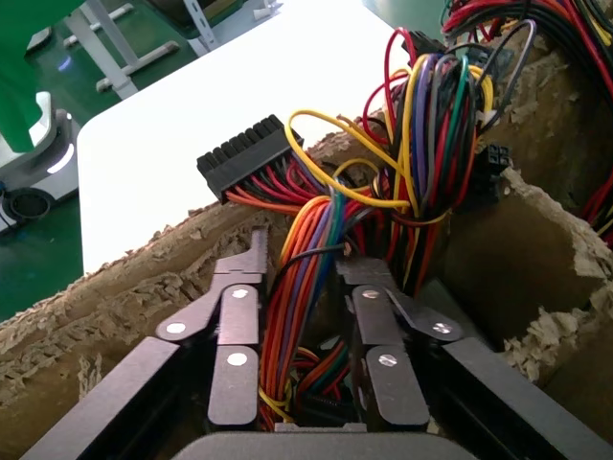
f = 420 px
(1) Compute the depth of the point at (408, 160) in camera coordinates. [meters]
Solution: 0.145 m.
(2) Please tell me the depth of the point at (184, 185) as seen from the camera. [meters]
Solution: 0.617 m.
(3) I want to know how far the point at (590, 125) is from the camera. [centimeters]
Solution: 21.3 cm.
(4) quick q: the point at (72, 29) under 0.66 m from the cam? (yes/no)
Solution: No.
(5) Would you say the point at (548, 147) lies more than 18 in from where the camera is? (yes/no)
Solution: No.
